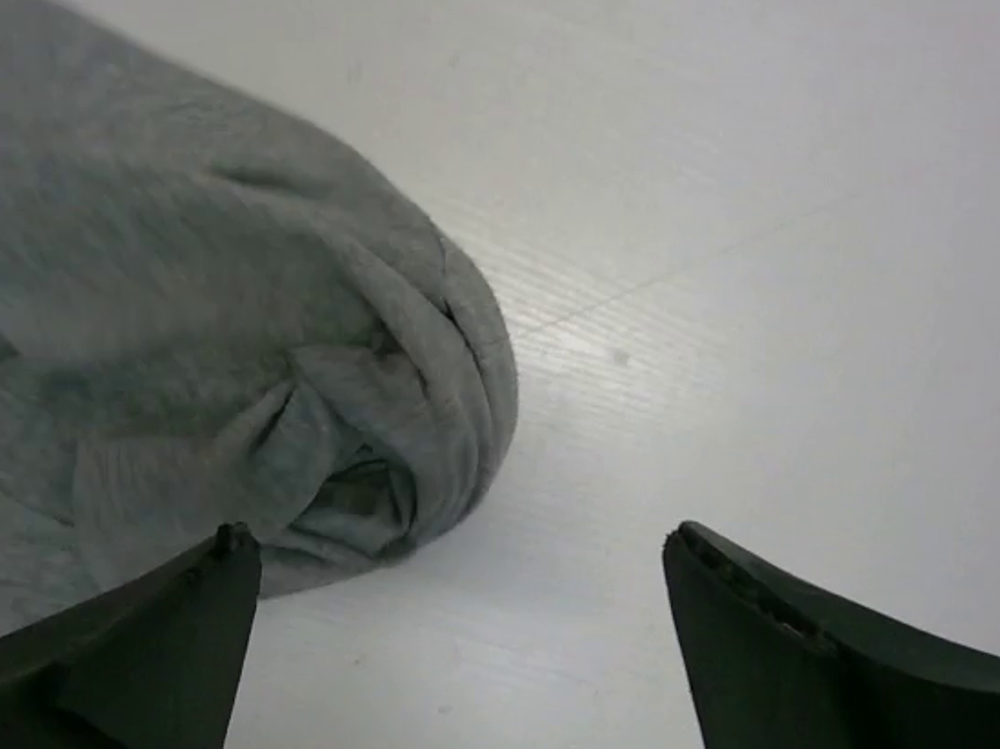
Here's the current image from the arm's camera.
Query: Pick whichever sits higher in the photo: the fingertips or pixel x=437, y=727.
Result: the fingertips
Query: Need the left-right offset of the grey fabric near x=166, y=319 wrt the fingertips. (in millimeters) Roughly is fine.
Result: left 98
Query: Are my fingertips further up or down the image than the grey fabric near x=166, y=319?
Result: down
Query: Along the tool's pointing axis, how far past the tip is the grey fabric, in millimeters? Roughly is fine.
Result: 104
